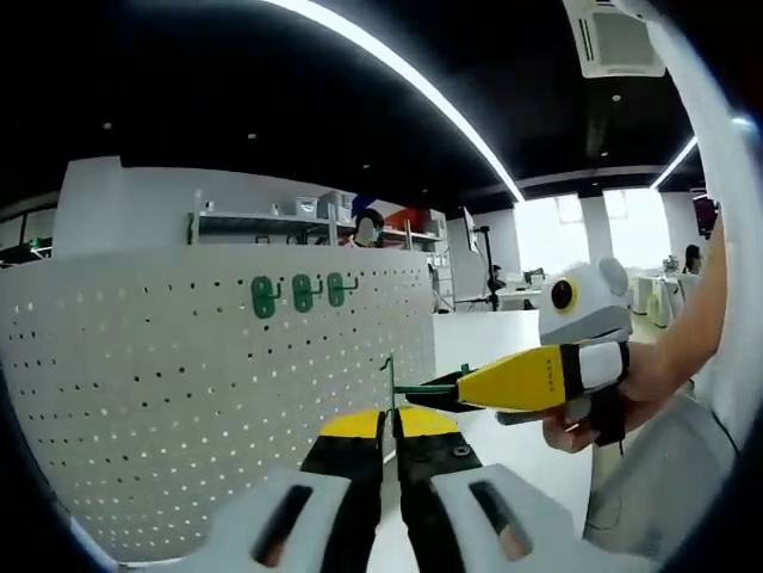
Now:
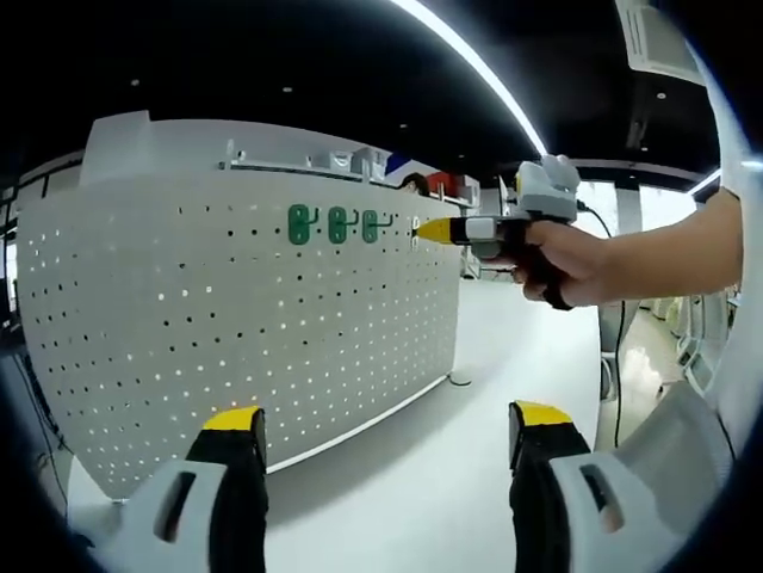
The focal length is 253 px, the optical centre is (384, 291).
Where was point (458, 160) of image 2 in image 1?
[422, 195]
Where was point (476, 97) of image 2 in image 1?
[435, 130]
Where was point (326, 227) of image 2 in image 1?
[291, 297]
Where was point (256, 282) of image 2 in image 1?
[227, 360]
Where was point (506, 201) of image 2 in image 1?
[472, 230]
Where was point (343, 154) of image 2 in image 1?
[309, 200]
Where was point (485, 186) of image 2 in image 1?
[451, 217]
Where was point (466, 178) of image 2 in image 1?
[432, 212]
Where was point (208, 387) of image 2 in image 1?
[194, 463]
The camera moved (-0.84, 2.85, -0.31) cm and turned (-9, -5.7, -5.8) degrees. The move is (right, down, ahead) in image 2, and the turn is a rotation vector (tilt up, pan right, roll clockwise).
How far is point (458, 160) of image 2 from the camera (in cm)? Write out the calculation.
Match in image 1: (422, 195)
Lens distortion: too large to triangulate
Depth by eye ≈ 417.4 cm
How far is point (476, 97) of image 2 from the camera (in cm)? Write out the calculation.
Match in image 1: (435, 130)
Lens distortion: too large to triangulate
Depth by eye ≈ 230.4 cm
